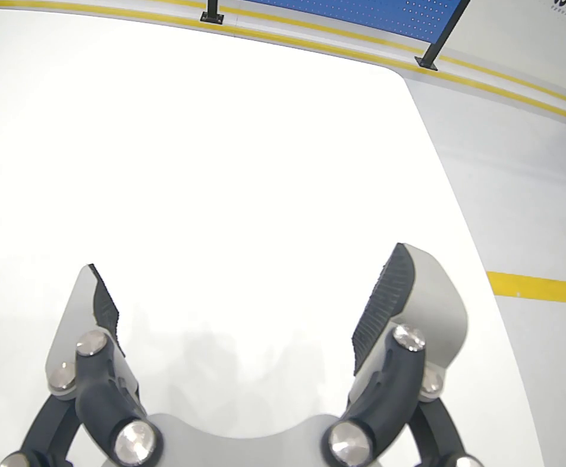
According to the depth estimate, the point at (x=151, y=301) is 18.9 cm from the camera.
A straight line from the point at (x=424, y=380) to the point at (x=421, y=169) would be 30.0 cm long.
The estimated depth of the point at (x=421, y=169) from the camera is 33.4 cm.
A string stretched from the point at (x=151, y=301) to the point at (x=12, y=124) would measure 22.5 cm.
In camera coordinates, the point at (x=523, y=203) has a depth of 156.4 cm.
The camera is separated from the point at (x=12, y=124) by 23.9 cm.
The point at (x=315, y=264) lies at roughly 23.4 cm from the camera.
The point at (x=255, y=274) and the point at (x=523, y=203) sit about 185.4 cm from each other.
